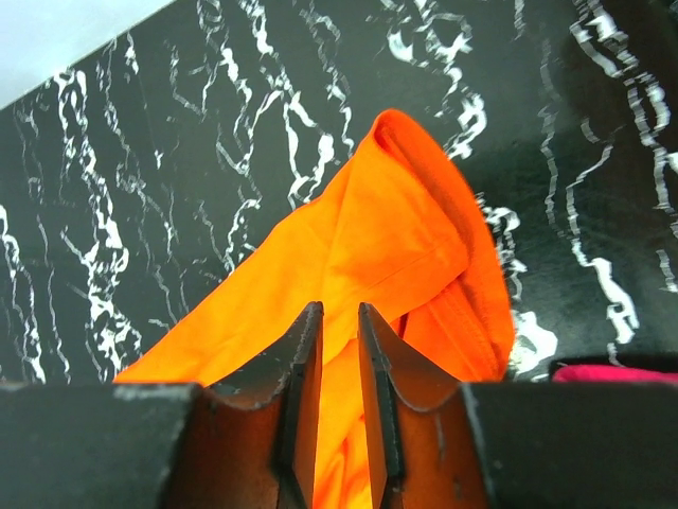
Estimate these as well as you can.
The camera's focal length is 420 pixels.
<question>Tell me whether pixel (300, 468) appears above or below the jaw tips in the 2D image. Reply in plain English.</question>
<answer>Pixel (300, 468) appears below the jaw tips in the 2D image.</answer>
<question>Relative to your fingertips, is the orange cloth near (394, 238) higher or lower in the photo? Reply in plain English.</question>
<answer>The orange cloth near (394, 238) is higher in the photo.</answer>
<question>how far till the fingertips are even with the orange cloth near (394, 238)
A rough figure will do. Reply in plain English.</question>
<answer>Measured along the approach axis, the fingertips are short of the orange cloth near (394, 238) by 10 centimeters.</answer>
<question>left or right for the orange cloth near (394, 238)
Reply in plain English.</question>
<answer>Measured against the claw, the orange cloth near (394, 238) lies right.</answer>
